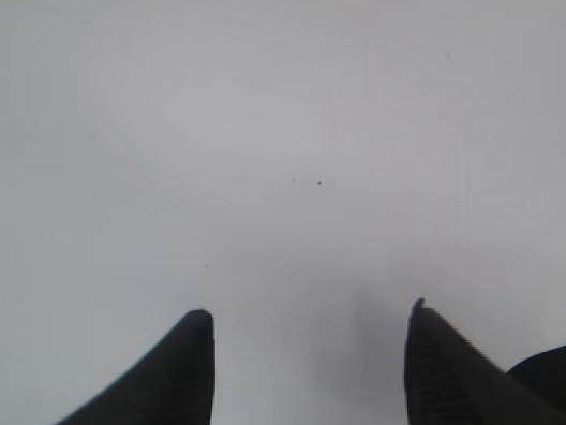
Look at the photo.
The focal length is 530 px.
> Find the depth of point (205, 218). No need to be exact. Reply in plain English.
Roughly 12 inches.
> What's the range from the camera to point (515, 85)? No need to be exact. Reply in plain English.
Its depth is about 11 inches.
> What is the depth value of point (519, 365)? No need to be exact. Reply in plain English.
12 inches from the camera.
> Find the real distance, not the image one, between point (519, 365) and point (504, 111). No need to be exact. Reply in plain English.
Estimated: 6 inches.
> How far does the camera sit from point (178, 368)? No need to be exact. Reply in plain English.
It's 4 inches away.
